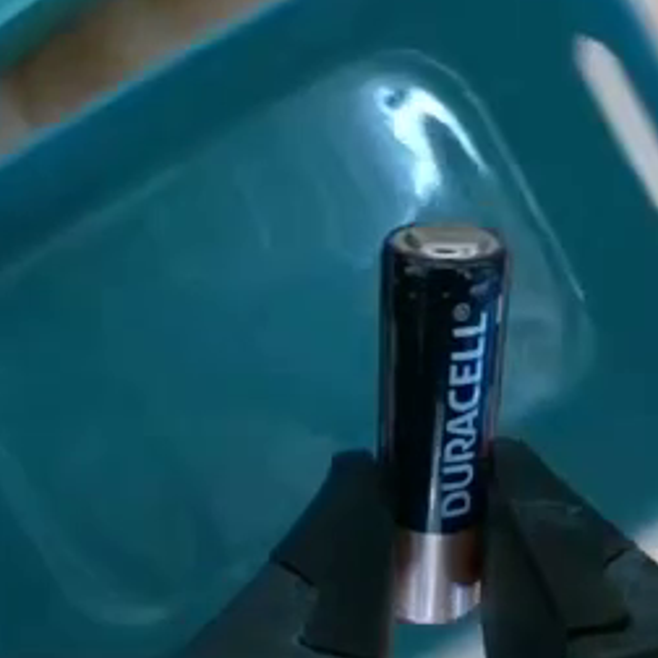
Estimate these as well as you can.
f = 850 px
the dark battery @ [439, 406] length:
0.05 m
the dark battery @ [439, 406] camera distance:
0.09 m
